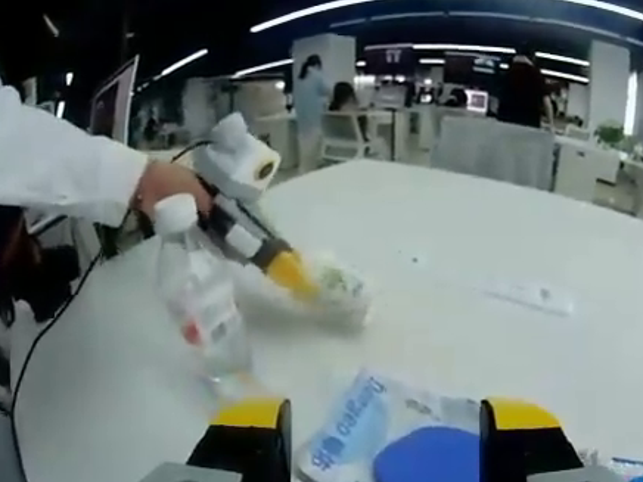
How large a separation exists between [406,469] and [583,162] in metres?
3.104

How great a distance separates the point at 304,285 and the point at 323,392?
4.12 inches

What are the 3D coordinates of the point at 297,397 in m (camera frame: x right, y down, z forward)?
(-0.026, 0.137, 0.252)

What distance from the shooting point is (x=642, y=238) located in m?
0.439

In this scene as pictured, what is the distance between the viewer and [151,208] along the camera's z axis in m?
0.296

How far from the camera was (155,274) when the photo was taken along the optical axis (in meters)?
0.477

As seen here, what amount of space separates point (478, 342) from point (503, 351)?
2.9 centimetres

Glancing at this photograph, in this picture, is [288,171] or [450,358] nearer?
[450,358]

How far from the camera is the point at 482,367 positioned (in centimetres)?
25.2

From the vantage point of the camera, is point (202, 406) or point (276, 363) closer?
point (202, 406)

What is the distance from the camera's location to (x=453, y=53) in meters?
2.710

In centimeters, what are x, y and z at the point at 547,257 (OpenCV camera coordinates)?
(36.8, 2.2, 41.5)

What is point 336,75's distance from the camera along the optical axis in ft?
13.877

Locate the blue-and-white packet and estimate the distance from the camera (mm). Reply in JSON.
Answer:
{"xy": [418, 473], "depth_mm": 163}

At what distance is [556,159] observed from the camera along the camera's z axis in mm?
2170

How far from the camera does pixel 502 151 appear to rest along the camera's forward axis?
97.3cm

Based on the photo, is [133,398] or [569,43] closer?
[133,398]

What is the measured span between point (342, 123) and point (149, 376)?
278.6 centimetres
